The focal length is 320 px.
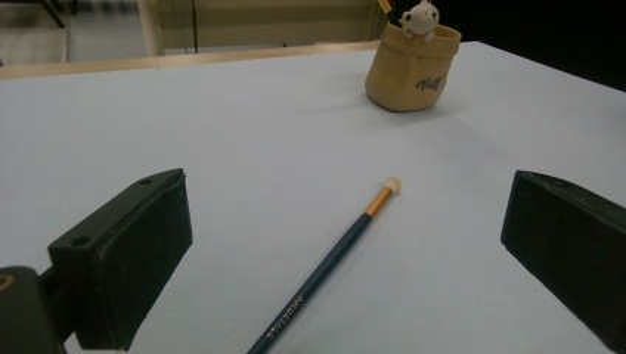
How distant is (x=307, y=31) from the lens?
1693 mm

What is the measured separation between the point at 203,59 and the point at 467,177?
0.381 m

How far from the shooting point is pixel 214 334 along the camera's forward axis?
0.139m

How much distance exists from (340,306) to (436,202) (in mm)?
113

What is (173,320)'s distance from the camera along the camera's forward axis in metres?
0.142

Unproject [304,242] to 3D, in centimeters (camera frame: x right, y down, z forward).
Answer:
(-0.5, 3.8, 18.5)

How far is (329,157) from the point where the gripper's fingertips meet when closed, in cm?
14.7

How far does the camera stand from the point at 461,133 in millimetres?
320

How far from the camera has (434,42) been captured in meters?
0.296

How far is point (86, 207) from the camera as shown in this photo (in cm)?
18.6

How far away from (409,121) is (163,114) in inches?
9.23

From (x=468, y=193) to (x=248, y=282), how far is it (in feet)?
0.574

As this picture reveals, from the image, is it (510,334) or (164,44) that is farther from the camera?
(164,44)

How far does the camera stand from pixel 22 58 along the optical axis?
1977 mm

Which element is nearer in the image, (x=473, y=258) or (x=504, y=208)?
(x=473, y=258)

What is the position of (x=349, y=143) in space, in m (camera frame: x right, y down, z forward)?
(0.031, -0.029, 0.277)

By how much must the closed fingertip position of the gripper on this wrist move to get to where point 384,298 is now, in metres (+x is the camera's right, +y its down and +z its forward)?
(0.026, 0.060, 0.050)

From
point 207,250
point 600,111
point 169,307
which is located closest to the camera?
point 169,307

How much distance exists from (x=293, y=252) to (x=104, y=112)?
0.213m

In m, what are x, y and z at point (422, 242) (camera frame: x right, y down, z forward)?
(0.067, 0.040, 0.196)

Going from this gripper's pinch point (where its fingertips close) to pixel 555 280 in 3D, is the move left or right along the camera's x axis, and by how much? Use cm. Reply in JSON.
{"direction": "right", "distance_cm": 5.0}

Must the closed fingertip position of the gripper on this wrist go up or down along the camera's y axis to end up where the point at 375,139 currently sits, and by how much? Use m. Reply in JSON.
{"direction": "up", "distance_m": 0.036}

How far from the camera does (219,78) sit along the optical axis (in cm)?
35.5

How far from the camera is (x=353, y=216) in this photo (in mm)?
207

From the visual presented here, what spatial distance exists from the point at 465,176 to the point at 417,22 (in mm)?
140

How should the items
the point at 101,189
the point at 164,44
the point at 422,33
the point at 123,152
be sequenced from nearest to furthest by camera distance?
the point at 101,189 → the point at 123,152 → the point at 422,33 → the point at 164,44
